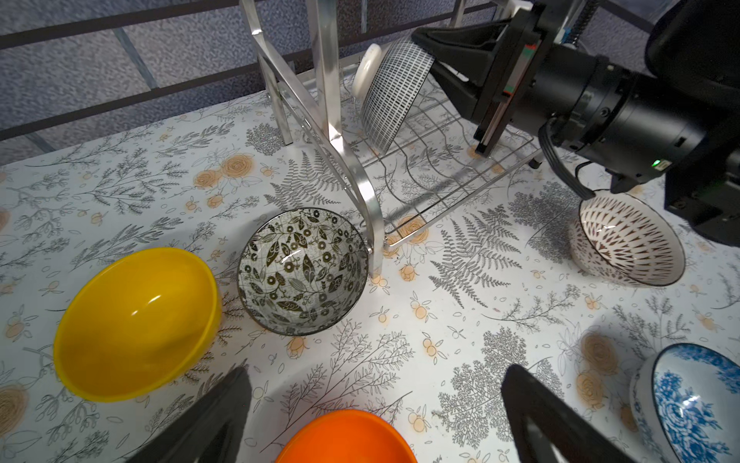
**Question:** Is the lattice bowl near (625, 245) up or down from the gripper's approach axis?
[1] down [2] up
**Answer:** [1]

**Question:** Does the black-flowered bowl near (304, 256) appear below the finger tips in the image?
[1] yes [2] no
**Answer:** [2]

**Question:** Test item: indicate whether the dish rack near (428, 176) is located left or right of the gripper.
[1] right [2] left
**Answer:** [1]

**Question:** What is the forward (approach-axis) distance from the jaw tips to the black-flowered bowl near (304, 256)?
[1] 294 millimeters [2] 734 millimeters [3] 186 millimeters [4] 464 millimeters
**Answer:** [3]

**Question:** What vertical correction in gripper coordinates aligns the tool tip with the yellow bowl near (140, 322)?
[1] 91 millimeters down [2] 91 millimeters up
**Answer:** [1]

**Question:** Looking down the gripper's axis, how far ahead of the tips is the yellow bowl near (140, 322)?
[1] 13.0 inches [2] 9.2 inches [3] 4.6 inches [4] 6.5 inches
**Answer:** [3]

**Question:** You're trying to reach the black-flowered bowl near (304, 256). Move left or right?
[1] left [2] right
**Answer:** [1]

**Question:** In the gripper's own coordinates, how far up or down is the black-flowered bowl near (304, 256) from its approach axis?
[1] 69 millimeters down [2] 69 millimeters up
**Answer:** [1]

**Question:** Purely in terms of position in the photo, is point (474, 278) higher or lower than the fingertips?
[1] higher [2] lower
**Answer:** [1]

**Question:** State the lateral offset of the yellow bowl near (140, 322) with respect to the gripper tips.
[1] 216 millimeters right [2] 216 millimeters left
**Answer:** [2]

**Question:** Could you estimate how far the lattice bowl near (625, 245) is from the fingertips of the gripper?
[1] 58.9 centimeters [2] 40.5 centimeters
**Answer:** [2]

